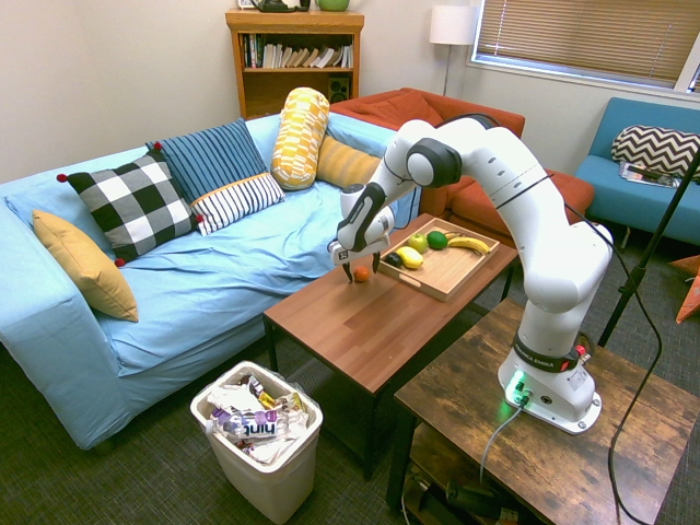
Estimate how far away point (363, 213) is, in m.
1.110
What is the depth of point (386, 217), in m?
1.219
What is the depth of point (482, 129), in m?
0.883
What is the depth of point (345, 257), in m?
1.378
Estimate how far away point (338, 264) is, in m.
1.384
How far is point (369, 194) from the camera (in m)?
1.070
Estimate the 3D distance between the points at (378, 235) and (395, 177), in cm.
22.7
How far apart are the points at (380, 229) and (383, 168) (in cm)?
21.0
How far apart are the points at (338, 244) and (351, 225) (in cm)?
20.5
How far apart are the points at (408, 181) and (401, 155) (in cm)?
6.6
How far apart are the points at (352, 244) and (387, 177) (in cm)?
22.7
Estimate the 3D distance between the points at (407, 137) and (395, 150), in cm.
5.2
